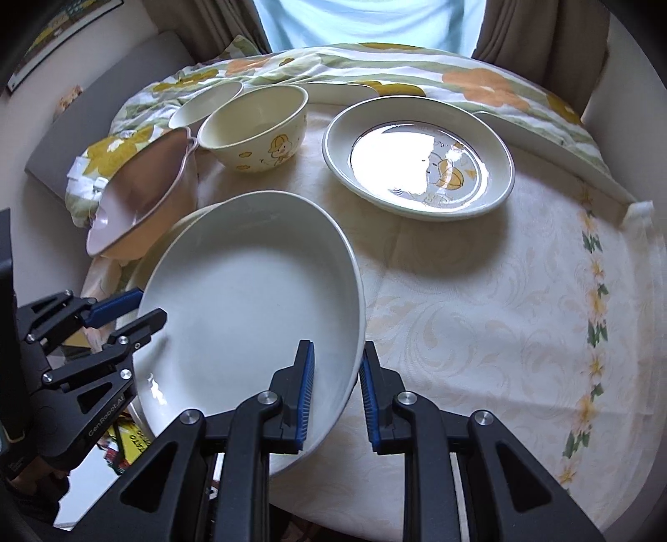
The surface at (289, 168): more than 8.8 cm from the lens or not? Yep
